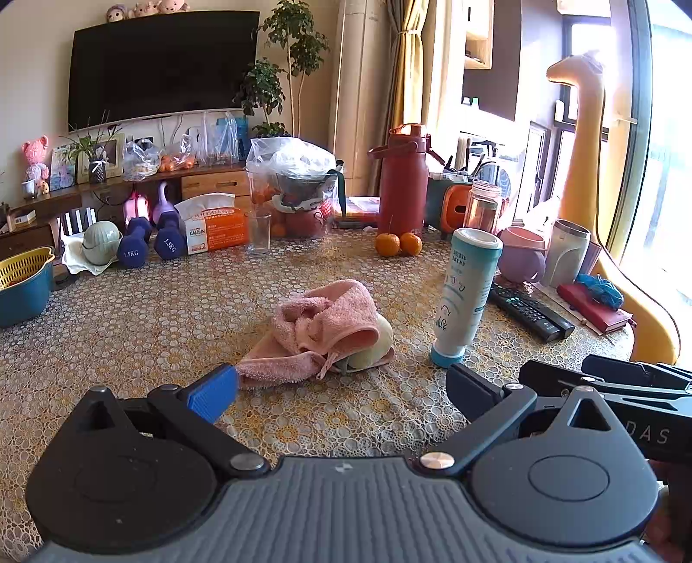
Point [522, 126] or point [478, 286], farther from camera? -> point [522, 126]
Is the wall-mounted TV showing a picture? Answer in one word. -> No
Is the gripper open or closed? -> The gripper is open.
If you stretched a string from the spot located at [376, 346] straight to the pink towel located at [322, 329], how long would it be? In inches, please. -> about 2.3 inches
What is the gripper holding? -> Nothing
Between point [354, 372] and point [522, 126], how far is it? In inches, please. -> about 101.9 inches
Please report the distance between the lens and the spot located at [376, 346]. In inches, please. -> about 13.2 inches
